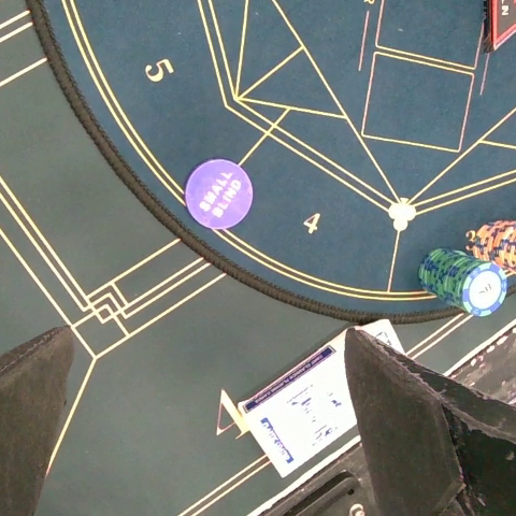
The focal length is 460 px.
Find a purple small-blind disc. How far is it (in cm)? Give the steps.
Pixel: (217, 188)
Endpoints: (218, 159), (218, 228)
Size in the image = 228 - 159 = 69 px
Real size ≈ 4.7 cm
Depth = focal length * real size / size in the image = 460 * 4.7 / 69 = 31.3 cm
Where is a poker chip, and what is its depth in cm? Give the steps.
Pixel: (468, 282)
Endpoints: (451, 306), (473, 257)
Size in the image = sqrt((473 - 451)^2 + (306 - 257)^2) = 54 px
Real size ≈ 3.9 cm
Depth = focal length * real size / size in the image = 460 * 3.9 / 54 = 33.2 cm
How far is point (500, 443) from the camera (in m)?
0.065
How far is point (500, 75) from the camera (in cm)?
36.1
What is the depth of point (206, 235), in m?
0.324
